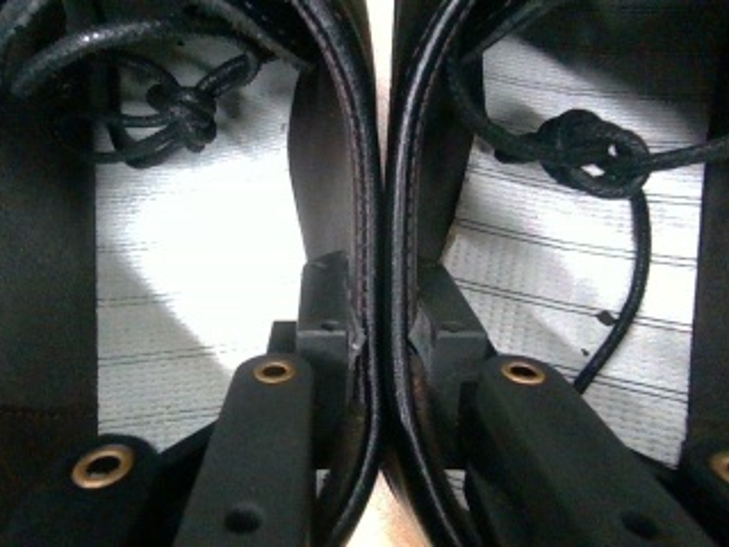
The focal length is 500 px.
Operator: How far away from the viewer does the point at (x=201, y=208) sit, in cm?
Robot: The camera is 17.1 cm from the point at (x=201, y=208).
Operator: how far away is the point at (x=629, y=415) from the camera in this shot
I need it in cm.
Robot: The camera is 16.3 cm from the point at (x=629, y=415).
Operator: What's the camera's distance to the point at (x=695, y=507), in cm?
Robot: Around 5.9 cm.
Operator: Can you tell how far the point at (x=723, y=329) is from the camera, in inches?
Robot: I'd estimate 6.1 in.
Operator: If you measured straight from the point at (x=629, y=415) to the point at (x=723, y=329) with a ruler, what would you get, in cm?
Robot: The distance is about 3.7 cm.
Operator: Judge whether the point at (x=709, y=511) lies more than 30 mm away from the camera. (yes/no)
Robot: Yes.
